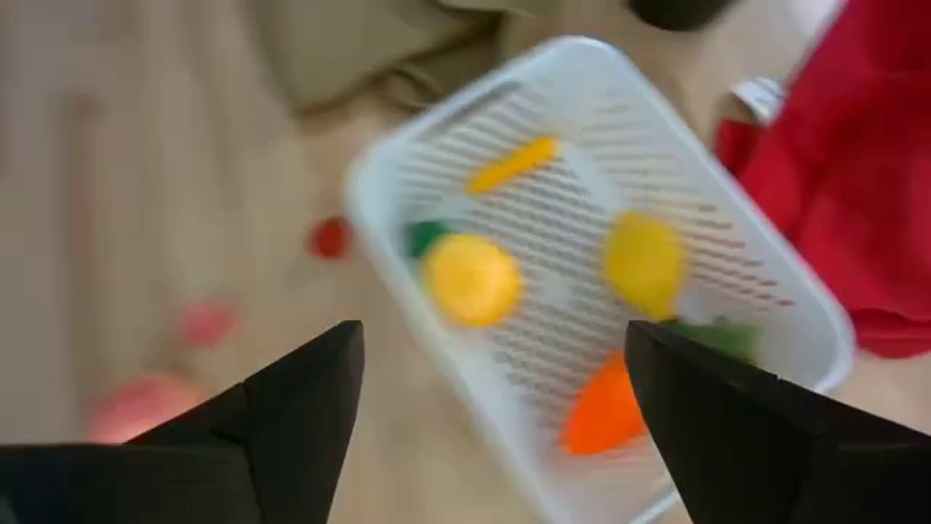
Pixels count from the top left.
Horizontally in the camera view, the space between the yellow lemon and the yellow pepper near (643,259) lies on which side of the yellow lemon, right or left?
right

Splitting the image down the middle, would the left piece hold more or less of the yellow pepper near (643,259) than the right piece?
less

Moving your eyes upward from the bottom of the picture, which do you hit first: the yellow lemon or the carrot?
the yellow lemon

